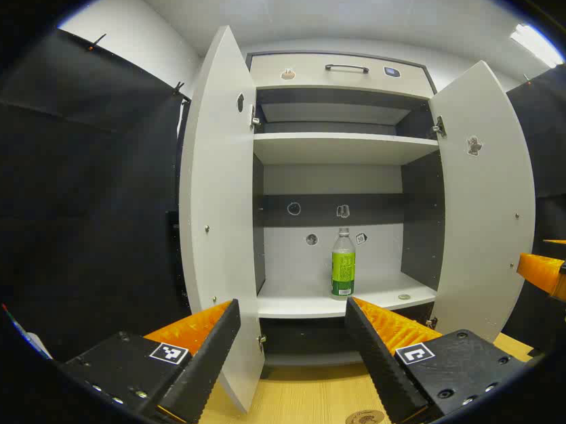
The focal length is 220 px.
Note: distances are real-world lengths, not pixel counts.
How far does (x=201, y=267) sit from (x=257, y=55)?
1.932 feet

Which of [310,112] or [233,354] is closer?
[233,354]

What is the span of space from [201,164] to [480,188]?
0.468 metres

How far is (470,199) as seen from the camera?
1.040ft

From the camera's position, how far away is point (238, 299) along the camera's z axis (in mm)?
311

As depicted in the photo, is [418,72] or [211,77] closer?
[211,77]

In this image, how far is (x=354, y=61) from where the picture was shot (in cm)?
41.3

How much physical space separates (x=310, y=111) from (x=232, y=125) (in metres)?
0.363

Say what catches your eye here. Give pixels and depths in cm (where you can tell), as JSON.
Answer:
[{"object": "cabinet", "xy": [336, 147], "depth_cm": 49.3}, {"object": "clear bottle", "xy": [343, 263]}, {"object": "table", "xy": [302, 400]}]

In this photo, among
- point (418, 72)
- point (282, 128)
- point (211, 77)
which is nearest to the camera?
point (211, 77)

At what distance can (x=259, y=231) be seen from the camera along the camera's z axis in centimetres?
59.6

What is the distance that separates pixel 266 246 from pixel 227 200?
42.6 centimetres

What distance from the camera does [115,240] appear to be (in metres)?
0.626

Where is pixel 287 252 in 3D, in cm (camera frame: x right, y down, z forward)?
(1.4, 15.0, 68.5)

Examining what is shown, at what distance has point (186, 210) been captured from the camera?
18.9 cm

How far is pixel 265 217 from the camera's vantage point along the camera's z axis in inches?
27.05

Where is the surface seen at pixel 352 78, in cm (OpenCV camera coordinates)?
(16.4, -36.6, 40.8)

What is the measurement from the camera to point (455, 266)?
1.161 ft
